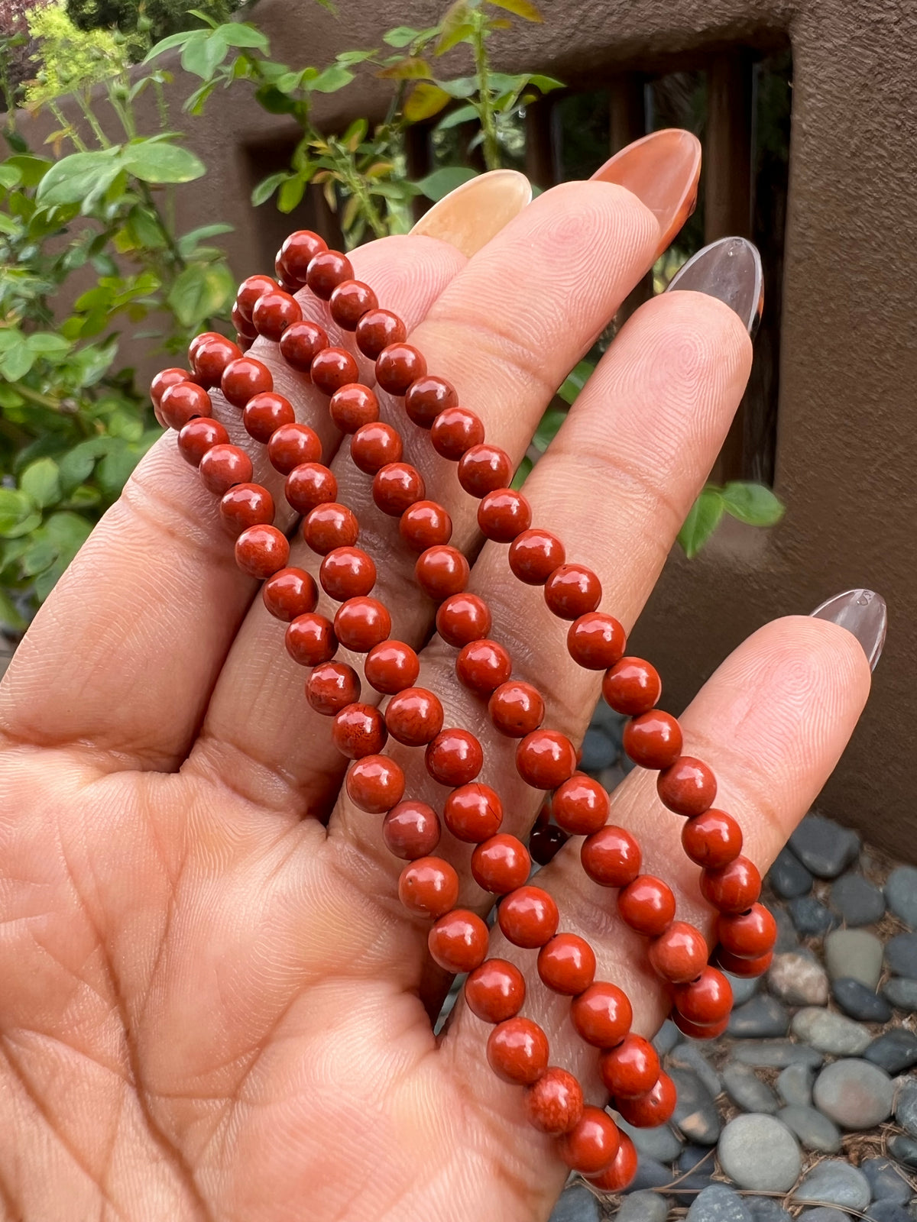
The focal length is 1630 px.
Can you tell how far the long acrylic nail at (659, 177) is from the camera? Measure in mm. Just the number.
172
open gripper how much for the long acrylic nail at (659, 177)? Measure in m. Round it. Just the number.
0.01
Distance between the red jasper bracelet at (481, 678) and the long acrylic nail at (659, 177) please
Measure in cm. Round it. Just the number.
6
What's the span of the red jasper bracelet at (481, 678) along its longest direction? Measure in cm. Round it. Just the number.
9
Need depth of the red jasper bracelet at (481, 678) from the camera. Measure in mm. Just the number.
152
